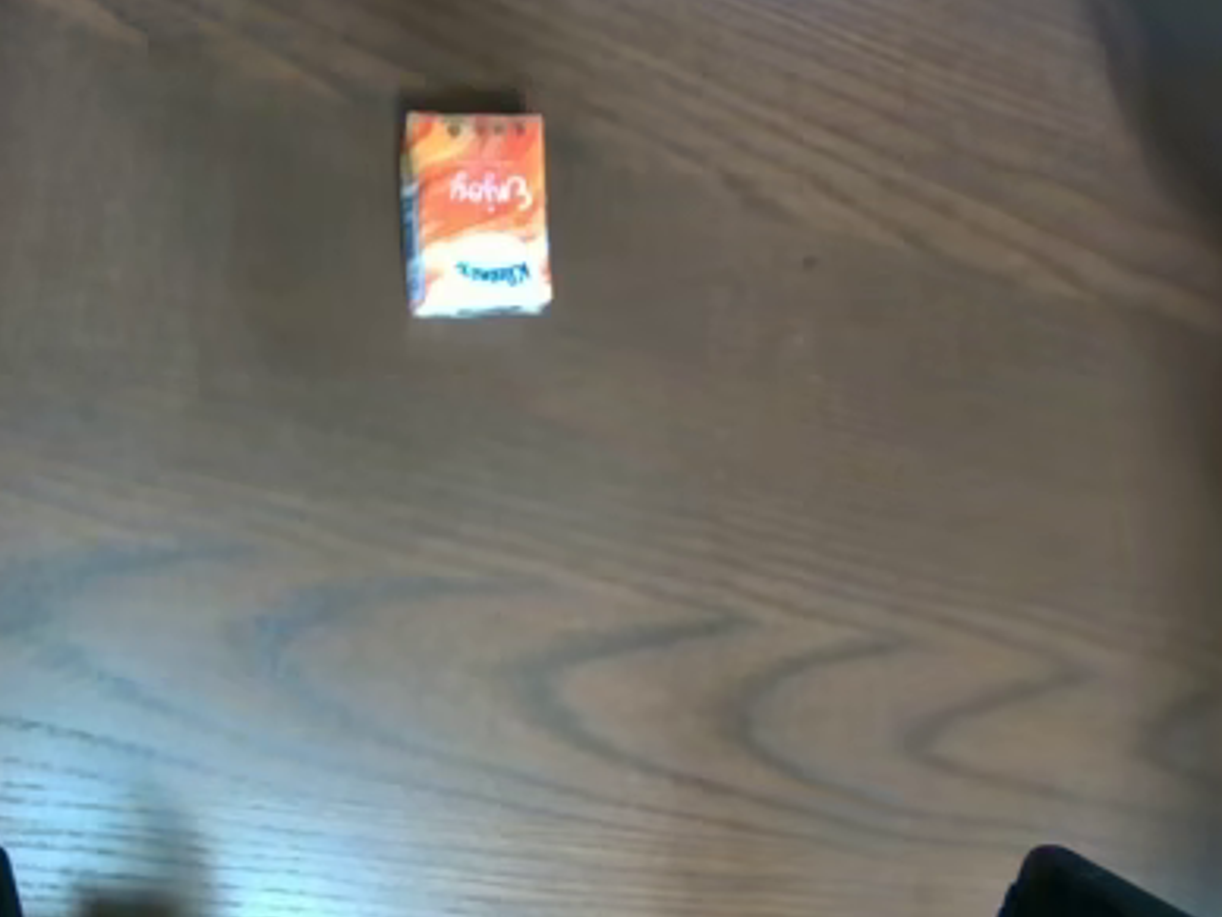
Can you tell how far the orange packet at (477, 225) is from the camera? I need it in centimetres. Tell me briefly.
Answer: The depth of the orange packet at (477, 225) is 38.9 cm.
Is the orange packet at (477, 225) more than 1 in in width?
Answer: yes
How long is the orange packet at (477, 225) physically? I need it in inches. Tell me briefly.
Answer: At full length, the orange packet at (477, 225) measures close to 3.0 in.
